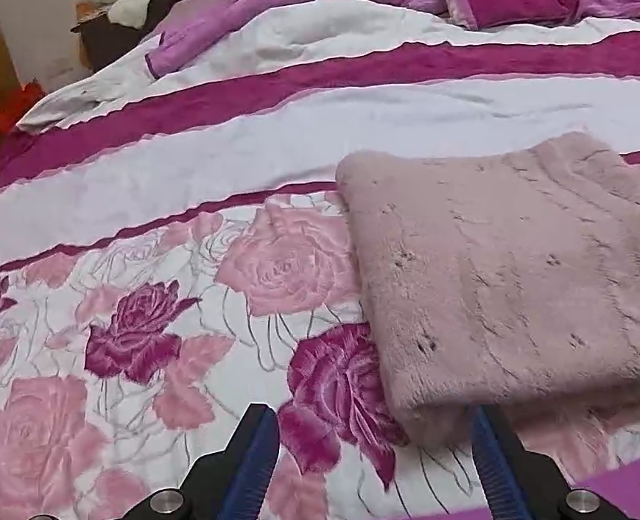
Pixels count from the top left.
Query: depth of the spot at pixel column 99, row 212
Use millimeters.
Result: ~431mm
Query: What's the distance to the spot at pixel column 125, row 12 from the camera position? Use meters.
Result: ~1.491m
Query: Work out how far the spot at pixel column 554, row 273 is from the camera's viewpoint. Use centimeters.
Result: ~21.2cm
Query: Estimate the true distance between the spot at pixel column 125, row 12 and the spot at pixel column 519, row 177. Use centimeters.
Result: ~177.7cm
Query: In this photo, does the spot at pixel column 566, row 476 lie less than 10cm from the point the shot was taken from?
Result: No
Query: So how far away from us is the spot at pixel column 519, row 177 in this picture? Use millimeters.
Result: ~301mm
